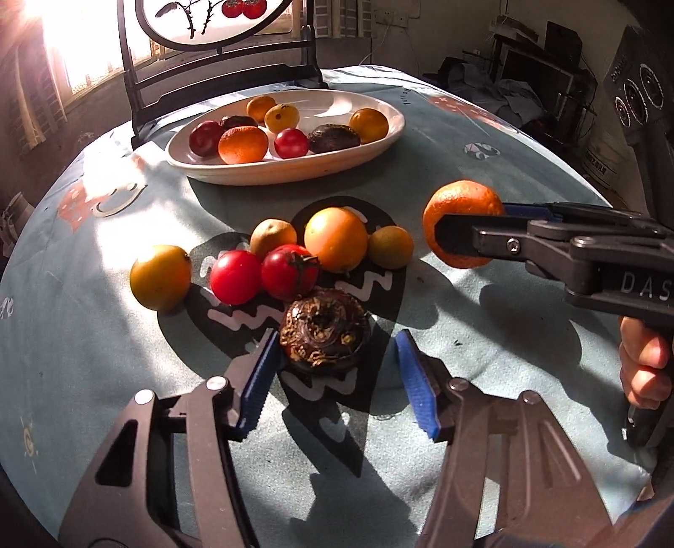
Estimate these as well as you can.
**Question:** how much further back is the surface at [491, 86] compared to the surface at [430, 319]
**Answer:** 69.7 cm

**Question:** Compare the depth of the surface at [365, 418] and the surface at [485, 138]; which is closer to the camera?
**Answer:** the surface at [365, 418]

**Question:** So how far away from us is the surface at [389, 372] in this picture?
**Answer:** 11.7 cm

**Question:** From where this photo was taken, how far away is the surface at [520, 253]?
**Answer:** 8.0 cm

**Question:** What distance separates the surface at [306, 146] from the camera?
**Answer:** 20.3 cm

